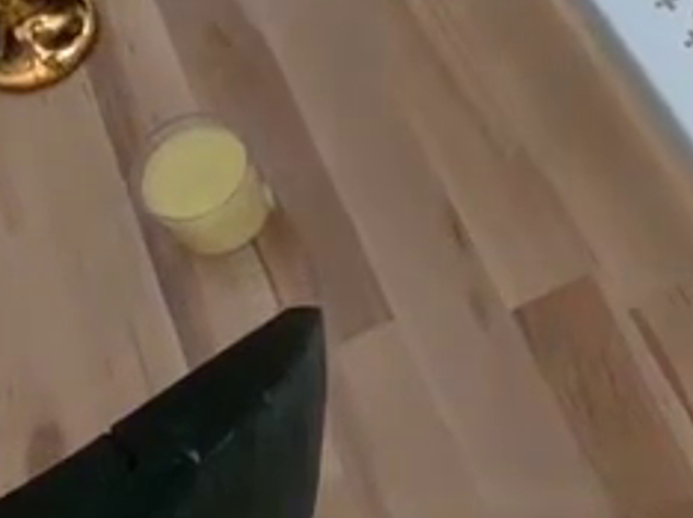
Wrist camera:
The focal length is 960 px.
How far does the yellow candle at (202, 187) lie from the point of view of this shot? It's about 39.8 cm away.
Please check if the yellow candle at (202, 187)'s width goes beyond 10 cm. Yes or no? No.
